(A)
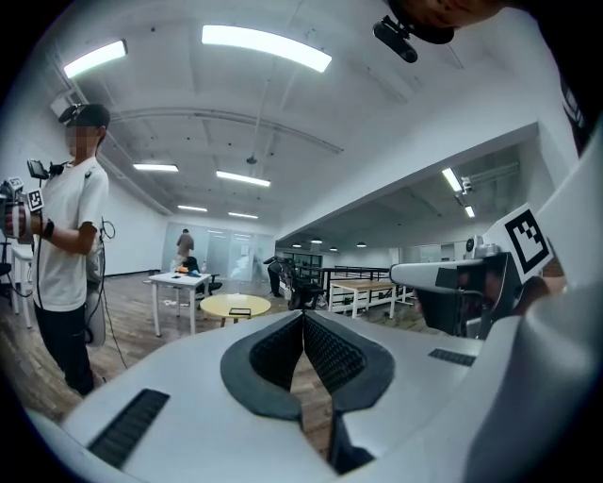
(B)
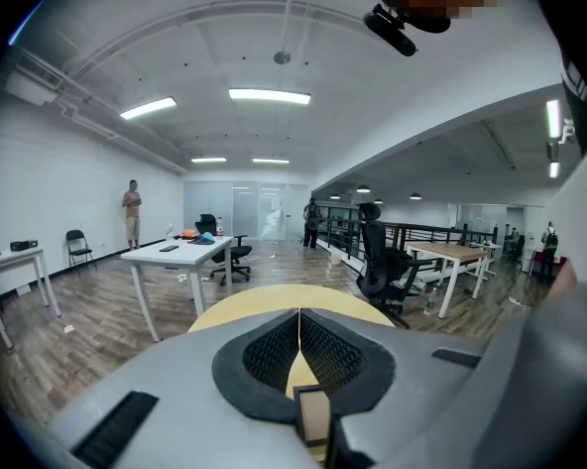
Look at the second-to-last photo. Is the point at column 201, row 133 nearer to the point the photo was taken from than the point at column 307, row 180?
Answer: yep
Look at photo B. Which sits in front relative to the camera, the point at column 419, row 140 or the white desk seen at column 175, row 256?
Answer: the white desk seen at column 175, row 256
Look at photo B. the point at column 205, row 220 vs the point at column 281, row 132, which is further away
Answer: the point at column 281, row 132
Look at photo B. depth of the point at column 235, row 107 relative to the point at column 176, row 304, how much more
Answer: 1.58 m
